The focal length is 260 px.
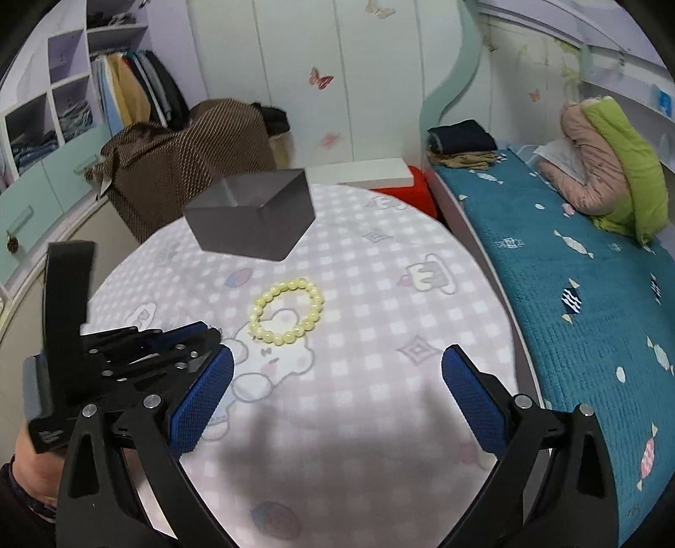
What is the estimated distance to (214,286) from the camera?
0.27m

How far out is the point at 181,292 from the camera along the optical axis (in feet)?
0.88

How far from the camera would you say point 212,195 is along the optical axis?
28.9 centimetres

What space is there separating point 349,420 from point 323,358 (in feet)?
0.17

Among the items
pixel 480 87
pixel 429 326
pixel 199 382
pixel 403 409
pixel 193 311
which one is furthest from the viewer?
pixel 480 87

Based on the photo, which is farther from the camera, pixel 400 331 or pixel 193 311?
pixel 193 311

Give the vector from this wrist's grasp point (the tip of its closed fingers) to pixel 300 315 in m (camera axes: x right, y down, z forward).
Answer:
(-0.032, -0.001, 0.089)

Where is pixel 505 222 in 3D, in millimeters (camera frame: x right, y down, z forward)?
(552, -171, 717)

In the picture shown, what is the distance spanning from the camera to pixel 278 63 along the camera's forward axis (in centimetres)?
97.4

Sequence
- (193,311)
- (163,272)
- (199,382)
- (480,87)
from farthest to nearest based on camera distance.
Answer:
(480,87), (163,272), (193,311), (199,382)

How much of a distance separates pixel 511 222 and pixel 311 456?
875 mm

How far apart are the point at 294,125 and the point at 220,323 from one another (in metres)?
1.31

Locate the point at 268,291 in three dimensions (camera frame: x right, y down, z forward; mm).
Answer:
(-66, 16, 242)

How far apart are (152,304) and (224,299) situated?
112 mm

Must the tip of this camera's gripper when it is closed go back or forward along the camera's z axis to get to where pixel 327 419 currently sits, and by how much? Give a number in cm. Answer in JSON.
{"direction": "forward", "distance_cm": 2.0}

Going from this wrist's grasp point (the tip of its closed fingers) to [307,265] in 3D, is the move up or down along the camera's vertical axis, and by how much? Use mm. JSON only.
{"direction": "up", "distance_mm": 46}

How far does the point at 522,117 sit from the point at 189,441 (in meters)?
1.75

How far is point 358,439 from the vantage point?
0.14m

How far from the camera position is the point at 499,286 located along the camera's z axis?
578mm

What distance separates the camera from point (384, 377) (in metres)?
0.17

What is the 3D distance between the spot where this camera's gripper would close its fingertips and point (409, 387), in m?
0.07

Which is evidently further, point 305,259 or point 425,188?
point 425,188

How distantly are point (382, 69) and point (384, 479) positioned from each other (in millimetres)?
1446

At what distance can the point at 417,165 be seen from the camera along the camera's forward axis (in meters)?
1.34

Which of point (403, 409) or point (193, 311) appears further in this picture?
point (193, 311)

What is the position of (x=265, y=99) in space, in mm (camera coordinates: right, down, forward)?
(-377, -924, 1115)

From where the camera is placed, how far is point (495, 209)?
2.542 ft
